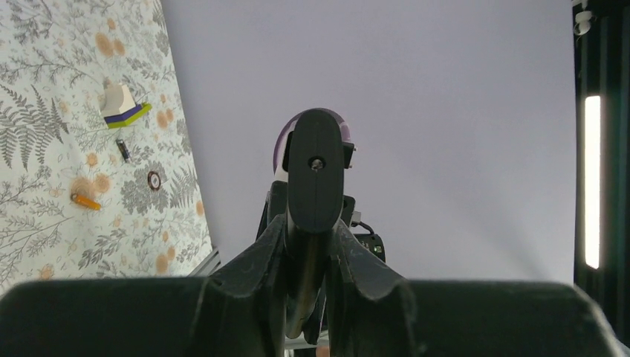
What's the straight distance from the spot at pixel x=433, y=190 over to the yellow-green stick at x=134, y=119? I need it in cm. -> 69.0
Give an estimate of the distance between the grey wall at x=446, y=111 and the floral desk at x=37, y=238. I need it in cm. -> 81.1
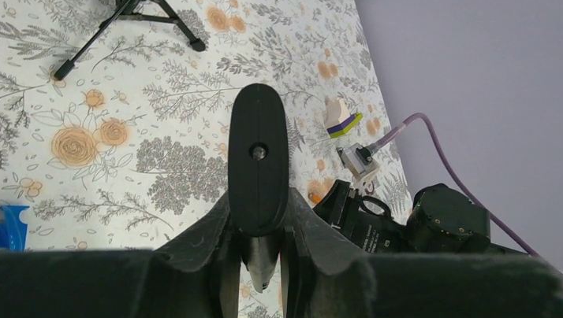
What's the straight distance from the remote at x=258, y=152 over to the spot at pixel x=203, y=43? I need it in cm. -> 40.2
Give an estimate of the distance between the spot at pixel x=407, y=112 and the spot at pixel x=394, y=52. I need it in cm. -> 15.9
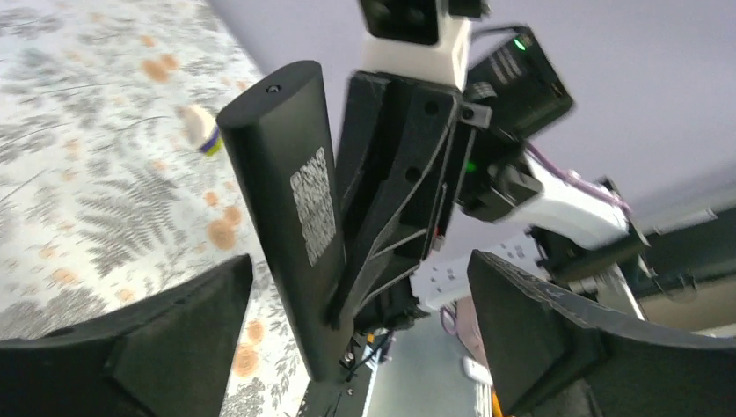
What's the straight distance from the remote at x=292, y=208 over to the spot at pixel x=710, y=61? I need it in cm. -> 81.9
Give an estimate of the distance between the spot at pixel x=66, y=42 and the spot at pixel x=400, y=398. I need it in cm. -> 74.1
